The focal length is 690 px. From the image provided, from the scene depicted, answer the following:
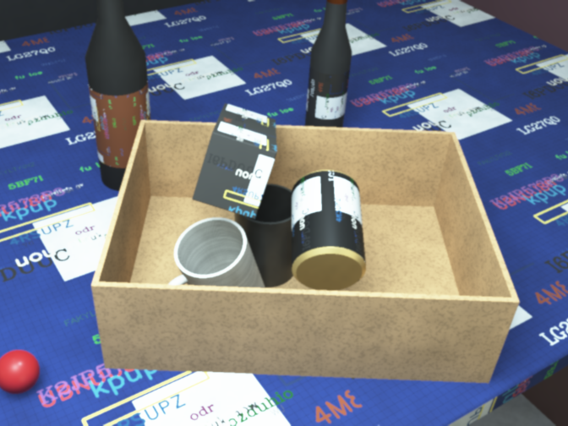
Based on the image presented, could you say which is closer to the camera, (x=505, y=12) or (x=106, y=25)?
(x=106, y=25)

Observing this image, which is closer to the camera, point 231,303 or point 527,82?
point 231,303

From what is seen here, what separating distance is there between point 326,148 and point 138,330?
35.7cm

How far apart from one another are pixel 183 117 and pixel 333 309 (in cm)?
55.7

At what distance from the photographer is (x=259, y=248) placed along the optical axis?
2.547ft

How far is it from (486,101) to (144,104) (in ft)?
2.030

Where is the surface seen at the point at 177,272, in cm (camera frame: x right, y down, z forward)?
(-12.8, 7.2, 82.6)

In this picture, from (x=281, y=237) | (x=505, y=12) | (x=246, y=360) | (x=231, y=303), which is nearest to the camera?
(x=231, y=303)

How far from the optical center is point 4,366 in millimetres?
657

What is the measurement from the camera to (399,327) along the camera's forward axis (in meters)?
0.674

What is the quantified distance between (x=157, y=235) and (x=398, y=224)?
31.7cm

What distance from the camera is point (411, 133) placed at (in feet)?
2.896

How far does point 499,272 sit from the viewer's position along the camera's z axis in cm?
69.4

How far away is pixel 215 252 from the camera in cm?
77.2

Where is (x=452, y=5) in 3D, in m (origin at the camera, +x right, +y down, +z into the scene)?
(0.373, -0.459, 1.545)

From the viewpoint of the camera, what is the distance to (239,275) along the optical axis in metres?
0.702

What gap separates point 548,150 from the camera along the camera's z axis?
3.582 feet

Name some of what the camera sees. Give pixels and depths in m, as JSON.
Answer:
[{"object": "ball", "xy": [17, 372], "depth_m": 0.656}, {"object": "can", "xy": [327, 231], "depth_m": 0.678}, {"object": "box", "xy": [237, 161], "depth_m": 0.669}]
